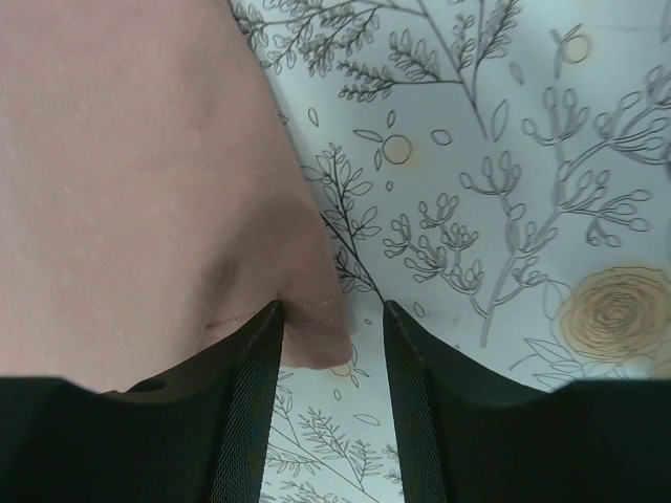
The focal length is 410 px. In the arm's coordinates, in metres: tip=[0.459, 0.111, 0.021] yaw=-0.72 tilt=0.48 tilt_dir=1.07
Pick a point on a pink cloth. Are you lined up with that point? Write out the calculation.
Pink cloth: at (159, 215)
Going straight down, the gripper lands at: (332, 307)
Offset right in the image ≈ -0.061 m
Offset up in the image ≈ 0.033 m
Image right, in the arm's axes = (cos(yaw), sin(yaw)) = (cos(-0.72), sin(-0.72)) = (0.752, -0.659)
Image up, in the arm's axes = (-sin(yaw), cos(yaw)) = (0.659, 0.752)
Move = offset right * image right + offset up * image up = -0.061 * (0.752, -0.659) + 0.033 * (0.659, 0.752) = (-0.024, 0.065) m
Target = tip + move = (0.459, 0.111) + (-0.024, 0.065) = (0.435, 0.176) m
Distance to move = sqrt((-0.024)^2 + 0.065^2) = 0.069 m
Lined up (within 0.02 m)? 0.069 >= 0.02, so no
